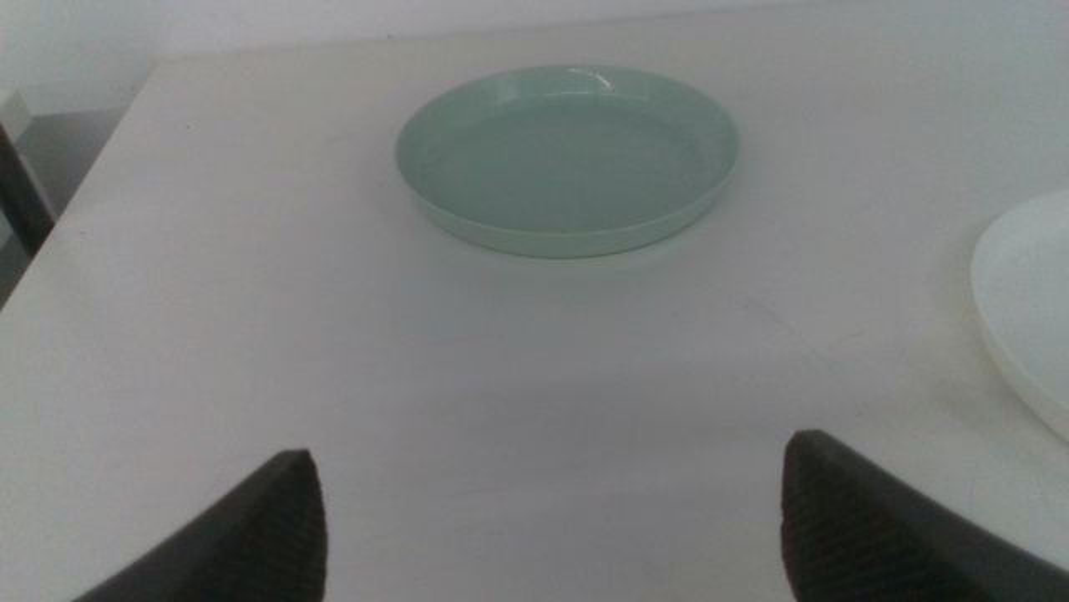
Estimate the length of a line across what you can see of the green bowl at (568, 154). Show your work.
Actual size ≈ 18.3 cm
Opposite edges: (396, 162), (735, 162)
Size in the image = 735 - 396 = 339 px
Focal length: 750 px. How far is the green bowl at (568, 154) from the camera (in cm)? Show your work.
Depth = focal length · actual size / size in the image = 750 · 18.3 / 339 = 40.5 cm
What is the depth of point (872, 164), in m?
0.414
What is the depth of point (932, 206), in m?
0.379
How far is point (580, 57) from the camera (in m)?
0.546
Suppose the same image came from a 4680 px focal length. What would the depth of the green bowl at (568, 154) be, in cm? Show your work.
Depth = focal length · actual size / size in the image = 4680 · 18.3 / 339 = 252.6 cm
